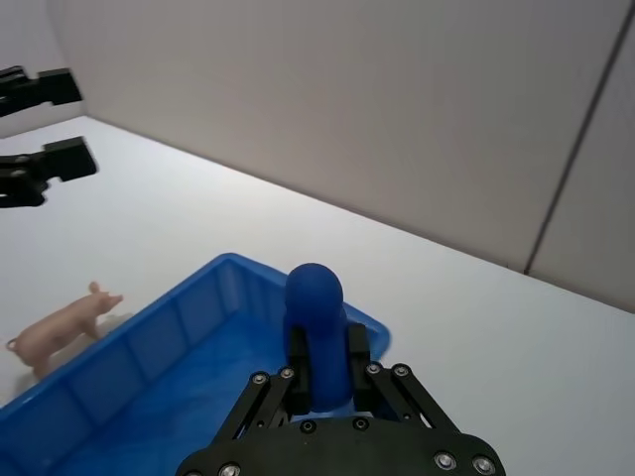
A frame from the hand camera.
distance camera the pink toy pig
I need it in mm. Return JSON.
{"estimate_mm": 324}
